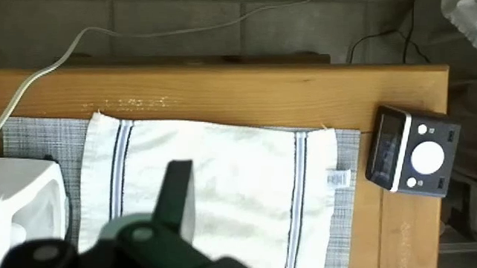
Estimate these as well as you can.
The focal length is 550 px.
**A gripper sweeps horizontally across the image from the right edge to the left edge. Which does it pass first, the boxy black gadget or the white clothes iron?**
the boxy black gadget

**Suppose something hits the boxy black gadget on the side next to the white clothes iron. Does the boxy black gadget move left or right in the image?**
right

